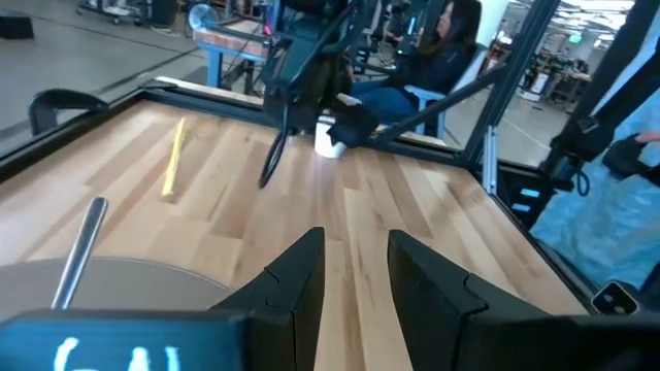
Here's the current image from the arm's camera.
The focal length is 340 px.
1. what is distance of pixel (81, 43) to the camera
Around 3675 millimeters.
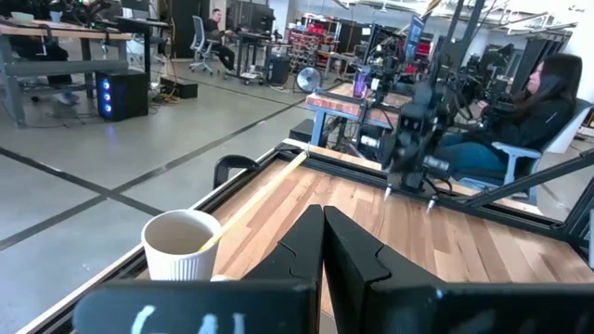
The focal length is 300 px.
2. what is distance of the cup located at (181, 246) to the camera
Around 376 millimeters.
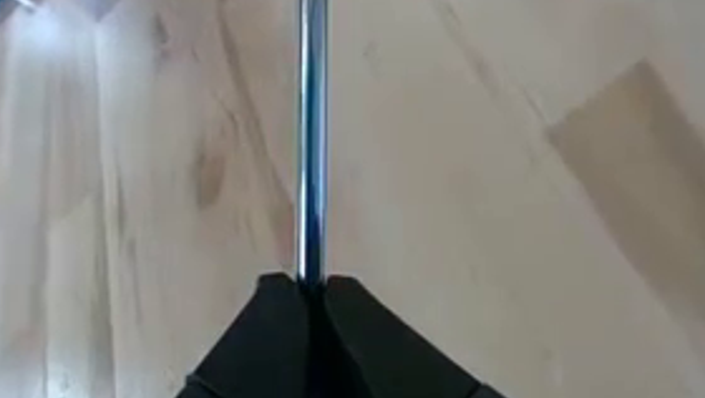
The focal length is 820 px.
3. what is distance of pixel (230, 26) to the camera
Around 395 millimeters.
